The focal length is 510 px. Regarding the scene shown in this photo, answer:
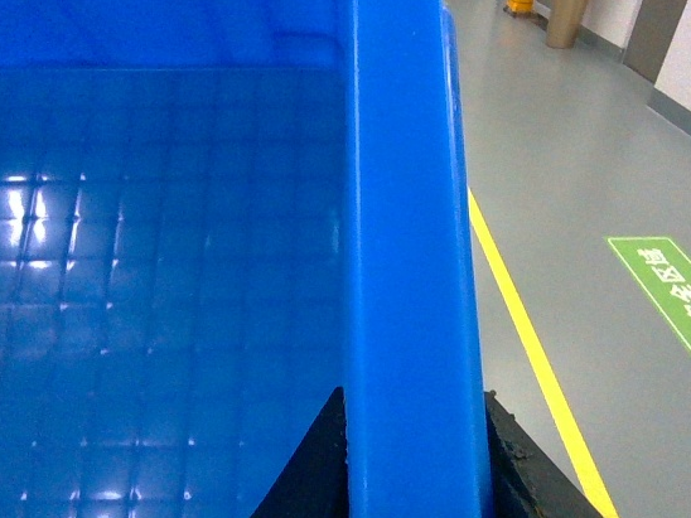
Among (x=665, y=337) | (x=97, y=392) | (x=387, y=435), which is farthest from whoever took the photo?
(x=665, y=337)

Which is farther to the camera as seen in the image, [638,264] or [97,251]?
[638,264]

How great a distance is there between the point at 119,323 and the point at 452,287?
0.654ft

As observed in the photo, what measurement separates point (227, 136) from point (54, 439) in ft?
0.518

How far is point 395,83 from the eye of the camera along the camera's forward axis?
83 mm

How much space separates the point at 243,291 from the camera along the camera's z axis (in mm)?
234

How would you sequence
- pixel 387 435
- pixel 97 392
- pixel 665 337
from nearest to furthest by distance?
pixel 387 435 < pixel 97 392 < pixel 665 337

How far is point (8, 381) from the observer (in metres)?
0.223

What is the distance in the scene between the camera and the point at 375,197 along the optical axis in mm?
76

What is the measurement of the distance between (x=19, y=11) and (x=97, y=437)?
0.208 metres

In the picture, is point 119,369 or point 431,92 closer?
point 431,92

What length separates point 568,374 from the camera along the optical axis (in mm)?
1453

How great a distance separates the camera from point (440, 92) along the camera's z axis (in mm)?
82

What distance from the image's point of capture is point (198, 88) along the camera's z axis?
10.51 inches

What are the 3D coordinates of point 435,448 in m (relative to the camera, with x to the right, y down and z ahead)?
(0.012, 0.025, 0.066)

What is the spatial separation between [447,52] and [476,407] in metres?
0.057

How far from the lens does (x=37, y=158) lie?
260mm

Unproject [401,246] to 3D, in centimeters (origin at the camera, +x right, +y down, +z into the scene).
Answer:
(0.8, -0.2, 7.4)

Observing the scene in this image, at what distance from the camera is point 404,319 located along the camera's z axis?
71 millimetres

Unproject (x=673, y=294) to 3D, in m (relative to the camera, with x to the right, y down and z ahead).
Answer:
(1.128, 0.122, 1.712)

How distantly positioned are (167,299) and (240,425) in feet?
0.220

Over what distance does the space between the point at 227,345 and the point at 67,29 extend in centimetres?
18.2

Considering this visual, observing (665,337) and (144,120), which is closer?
(144,120)
